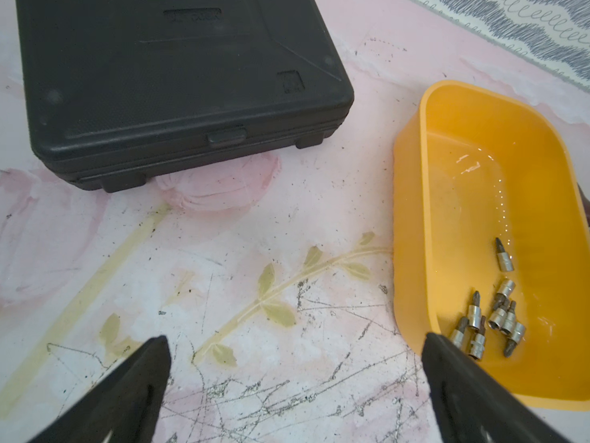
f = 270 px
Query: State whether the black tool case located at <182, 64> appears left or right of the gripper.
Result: From the hand's current position, the black tool case located at <182, 64> is to the left.
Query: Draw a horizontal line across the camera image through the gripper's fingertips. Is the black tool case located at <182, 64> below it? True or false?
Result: False.
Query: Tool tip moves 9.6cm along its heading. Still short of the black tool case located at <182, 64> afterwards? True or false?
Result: true
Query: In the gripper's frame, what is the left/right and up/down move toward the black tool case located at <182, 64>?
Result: The in-plane displacement from the gripper axis to the black tool case located at <182, 64> amounts to 8.2cm to the left and 8.1cm up.
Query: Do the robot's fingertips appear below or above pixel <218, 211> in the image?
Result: The robot's fingertips appear below pixel <218, 211> in the image.
